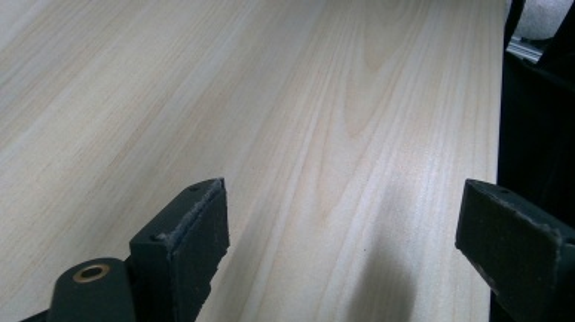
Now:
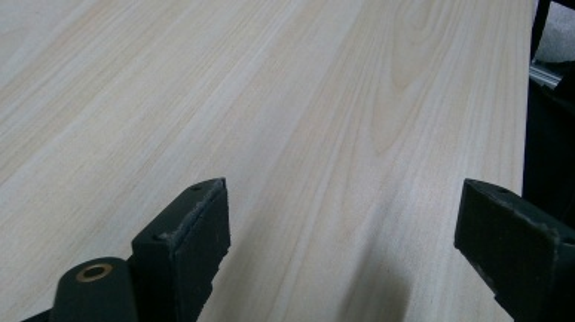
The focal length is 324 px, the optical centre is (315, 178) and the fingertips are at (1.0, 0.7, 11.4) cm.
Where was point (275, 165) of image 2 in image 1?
[248, 152]
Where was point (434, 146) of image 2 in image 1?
[408, 124]
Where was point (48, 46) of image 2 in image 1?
[7, 43]
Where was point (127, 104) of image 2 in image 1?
[94, 99]
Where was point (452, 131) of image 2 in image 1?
[426, 109]
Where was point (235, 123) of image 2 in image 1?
[206, 112]
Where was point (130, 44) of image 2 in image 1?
[95, 37]
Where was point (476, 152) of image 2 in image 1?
[450, 128]
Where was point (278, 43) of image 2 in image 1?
[248, 29]
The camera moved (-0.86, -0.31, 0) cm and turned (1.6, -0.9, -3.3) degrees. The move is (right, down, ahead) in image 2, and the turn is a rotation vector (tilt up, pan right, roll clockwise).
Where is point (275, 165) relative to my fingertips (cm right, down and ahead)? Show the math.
Same point in image 1: (248, 152)
Lens distortion: small
Without the rotation = (248, 152) rotated by (-1.6, 0.9, 3.3) degrees = (255, 158)
Parallax in x = 255 - 275 = -20 px
Pixels from centre = 255 - 315 = -60 px
Depth = (focal length * move right - pixels from centre * move ahead) / parallax = (324 * (-0.86) - (-60) * 0) / (-20) = (-278.64 - 0) / (-20) = -278.64 / (-20) = 13.9 cm
Right of the camera = (x - centre x) * depth / focal length = (275 - 315) * 13.9 / 324 = -1.7 cm
Down from the camera = (y - centre y) * depth / focal length = (165 - 178) * 13.9 / 324 = -0.6 cm
Offset = (right, down, depth) - fingertips = (-1.7, -0.6, 13.9) - (1.0, 0.7, 11.4) = (-2.7, -1.3, 2.5) cm
Between the fingers? no
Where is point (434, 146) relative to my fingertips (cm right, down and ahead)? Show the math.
Same point in image 1: (408, 124)
Lens distortion: small
Without the rotation = (408, 124) rotated by (-1.6, 0.9, 3.3) degrees = (416, 139)
Parallax in x = 416 - 434 = -18 px
Pixels from centre = 416 - 315 = 101 px
Depth = (focal length * move right - pixels from centre * move ahead) / parallax = (324 * (-0.86) - 101 * 0) / (-18) = (-278.64 - 0) / (-18) = -278.64 / (-18) = 15.5 cm
Right of the camera = (x - centre x) * depth / focal length = (434 - 315) * 15.5 / 324 = 5.7 cm
Down from the camera = (y - centre y) * depth / focal length = (146 - 178) * 15.5 / 324 = -1.5 cm
Offset = (right, down, depth) - fingertips = (5.7, -1.5, 15.5) - (1.0, 0.7, 11.4) = (4.7, -2.2, 4.1) cm
Between the fingers? no
